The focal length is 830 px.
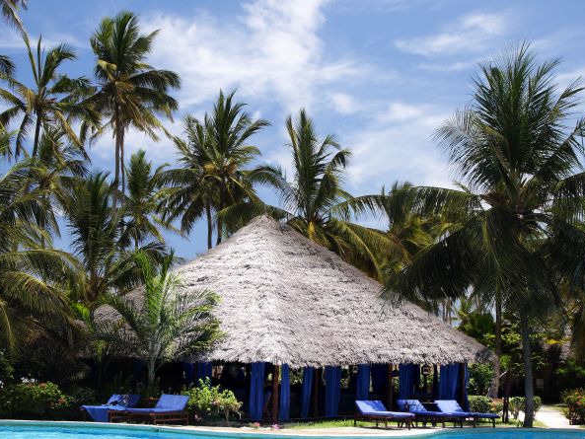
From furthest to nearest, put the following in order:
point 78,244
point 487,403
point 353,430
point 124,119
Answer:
point 124,119, point 78,244, point 487,403, point 353,430

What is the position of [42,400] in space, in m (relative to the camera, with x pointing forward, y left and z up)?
(15.13, 4.58, -3.31)

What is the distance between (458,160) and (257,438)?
22.2 ft

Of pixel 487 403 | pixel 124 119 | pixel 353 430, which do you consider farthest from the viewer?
pixel 124 119

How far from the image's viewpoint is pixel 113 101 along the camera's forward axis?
2814cm

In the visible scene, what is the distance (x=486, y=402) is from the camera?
1824 centimetres

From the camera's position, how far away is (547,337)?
28.6 meters

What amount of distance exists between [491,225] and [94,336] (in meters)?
7.92

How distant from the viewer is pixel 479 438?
13.4 meters

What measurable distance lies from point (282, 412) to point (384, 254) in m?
9.35

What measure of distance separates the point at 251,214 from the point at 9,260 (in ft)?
31.5

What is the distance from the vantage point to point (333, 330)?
54.9 feet

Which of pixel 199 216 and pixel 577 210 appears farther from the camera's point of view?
pixel 199 216

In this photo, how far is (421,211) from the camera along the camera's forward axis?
1565 centimetres

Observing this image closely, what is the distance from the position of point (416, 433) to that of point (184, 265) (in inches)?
350

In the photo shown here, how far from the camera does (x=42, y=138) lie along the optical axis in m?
28.0

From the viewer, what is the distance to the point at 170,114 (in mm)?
29309

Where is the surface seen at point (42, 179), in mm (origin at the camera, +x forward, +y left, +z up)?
(27386, 8282, 1342)

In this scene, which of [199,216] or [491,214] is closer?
[491,214]

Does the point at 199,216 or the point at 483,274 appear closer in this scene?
the point at 483,274

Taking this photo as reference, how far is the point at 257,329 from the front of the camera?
609 inches

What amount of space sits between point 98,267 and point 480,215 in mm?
12520

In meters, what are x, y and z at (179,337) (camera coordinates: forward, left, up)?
(15.97, 2.19, -2.28)
